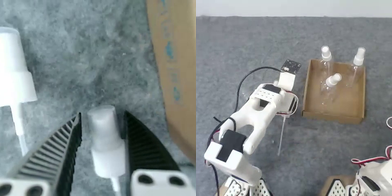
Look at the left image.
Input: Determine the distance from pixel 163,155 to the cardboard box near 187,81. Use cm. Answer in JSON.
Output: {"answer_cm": 3.8}
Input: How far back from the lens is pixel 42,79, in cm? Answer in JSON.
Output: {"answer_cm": 12.5}
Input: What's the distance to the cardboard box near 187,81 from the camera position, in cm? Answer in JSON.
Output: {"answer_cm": 8.0}
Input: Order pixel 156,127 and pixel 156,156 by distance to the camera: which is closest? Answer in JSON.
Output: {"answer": "pixel 156,156"}
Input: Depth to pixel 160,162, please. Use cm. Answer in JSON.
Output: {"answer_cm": 8.7}
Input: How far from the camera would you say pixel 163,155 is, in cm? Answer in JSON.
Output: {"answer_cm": 9.0}
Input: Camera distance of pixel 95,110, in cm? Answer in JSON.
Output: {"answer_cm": 11.6}
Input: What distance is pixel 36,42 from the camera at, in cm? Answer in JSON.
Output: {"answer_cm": 12.2}
